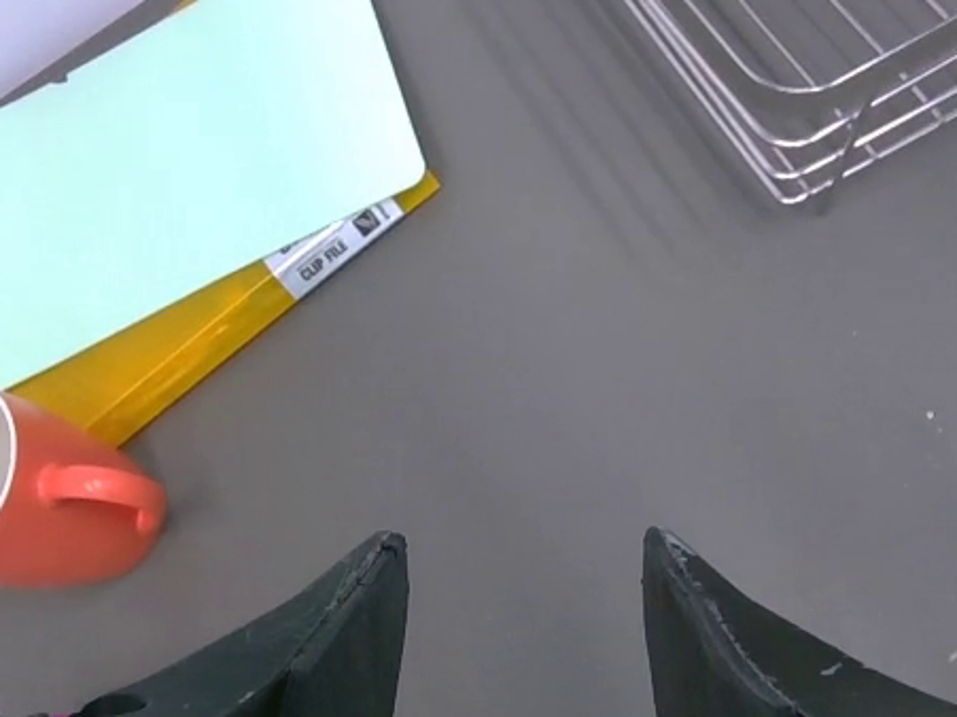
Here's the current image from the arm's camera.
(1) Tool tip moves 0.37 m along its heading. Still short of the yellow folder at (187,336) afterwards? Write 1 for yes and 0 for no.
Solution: 0
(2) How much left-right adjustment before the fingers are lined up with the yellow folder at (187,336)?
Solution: 0.168 m to the left, approximately.
